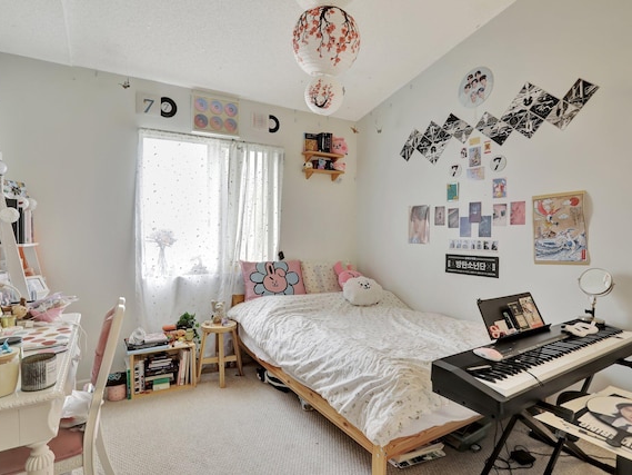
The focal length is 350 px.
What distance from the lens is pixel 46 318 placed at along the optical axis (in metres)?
1.87

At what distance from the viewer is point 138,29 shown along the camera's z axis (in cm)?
236

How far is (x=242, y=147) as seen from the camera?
10.9ft

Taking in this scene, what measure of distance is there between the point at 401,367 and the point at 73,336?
157 cm

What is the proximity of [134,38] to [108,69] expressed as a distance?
1.72 ft

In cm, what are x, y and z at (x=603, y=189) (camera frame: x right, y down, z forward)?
(169, -28, 203)

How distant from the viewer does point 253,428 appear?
7.36 feet

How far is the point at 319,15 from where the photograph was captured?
142 cm

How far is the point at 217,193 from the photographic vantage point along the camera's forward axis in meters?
3.24

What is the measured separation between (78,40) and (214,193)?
1.43m

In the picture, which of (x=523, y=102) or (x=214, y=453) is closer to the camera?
(x=214, y=453)

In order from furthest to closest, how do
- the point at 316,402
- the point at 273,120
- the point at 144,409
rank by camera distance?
the point at 273,120, the point at 144,409, the point at 316,402

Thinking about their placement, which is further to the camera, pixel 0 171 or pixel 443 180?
pixel 443 180

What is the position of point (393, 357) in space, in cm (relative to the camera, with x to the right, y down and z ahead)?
(40, 61, 177)

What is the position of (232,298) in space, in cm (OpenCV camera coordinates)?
(-79, 58, 332)

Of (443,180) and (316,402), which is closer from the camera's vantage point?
(316,402)

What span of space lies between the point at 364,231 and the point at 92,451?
3.04 metres

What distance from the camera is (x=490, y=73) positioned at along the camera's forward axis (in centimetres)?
261

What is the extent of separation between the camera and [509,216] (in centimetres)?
248

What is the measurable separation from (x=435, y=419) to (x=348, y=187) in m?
2.75

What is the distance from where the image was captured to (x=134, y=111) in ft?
9.58

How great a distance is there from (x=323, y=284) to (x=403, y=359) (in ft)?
6.14

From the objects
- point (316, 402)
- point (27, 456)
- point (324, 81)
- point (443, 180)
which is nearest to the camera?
point (27, 456)
